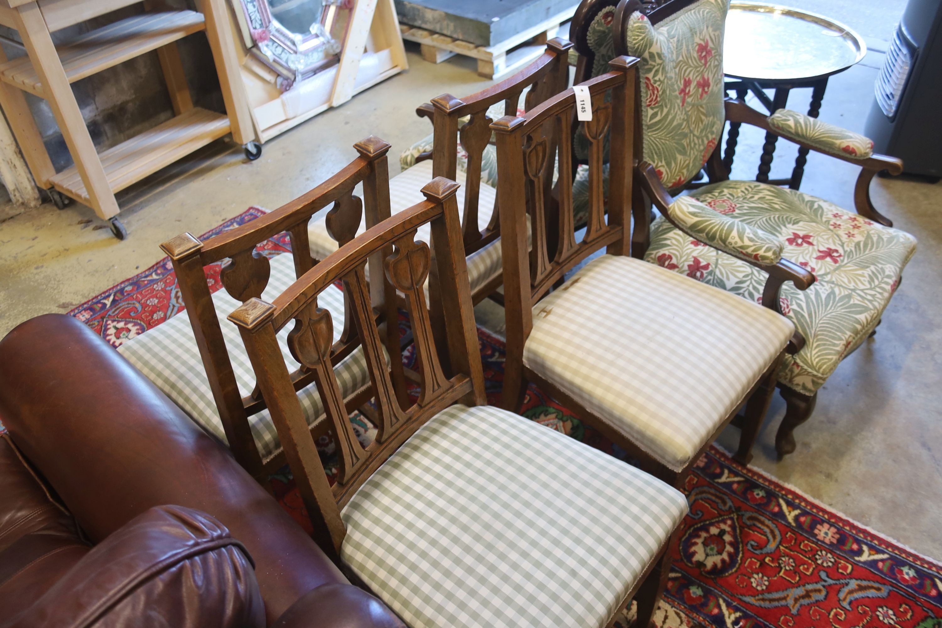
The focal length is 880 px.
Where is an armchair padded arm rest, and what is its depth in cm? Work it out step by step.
Pixel: (724, 232)
Edge pixels: (668, 206), (781, 258)
Apparent span = sqrt((781 - 668)**2 + (258 - 206)**2) = 124 px
Real span ~ 24.5 cm
Depth = focal length * real span / apparent span = 880 * 24.5 / 124 = 173.9 cm
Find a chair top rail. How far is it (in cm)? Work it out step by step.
Pixel: (290, 207)
Edge pixels: (171, 256), (390, 147)
Apparent span = sqrt((390 - 171)**2 + (256 - 147)**2) = 245 px
Real span ~ 37.1 cm
Depth = focal length * real span / apparent span = 880 * 37.1 / 245 = 133.3 cm
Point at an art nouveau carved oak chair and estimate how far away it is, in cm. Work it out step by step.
Pixel: (621, 301)
Edge pixels: (523, 117), (700, 452)
Apparent span = sqrt((700 - 523)**2 + (452 - 117)**2) = 379 px
Real span ~ 70.1 cm
Depth = focal length * real span / apparent span = 880 * 70.1 / 379 = 162.8 cm
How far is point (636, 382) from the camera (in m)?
1.559
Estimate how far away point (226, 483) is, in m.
1.254
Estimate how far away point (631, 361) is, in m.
1.587
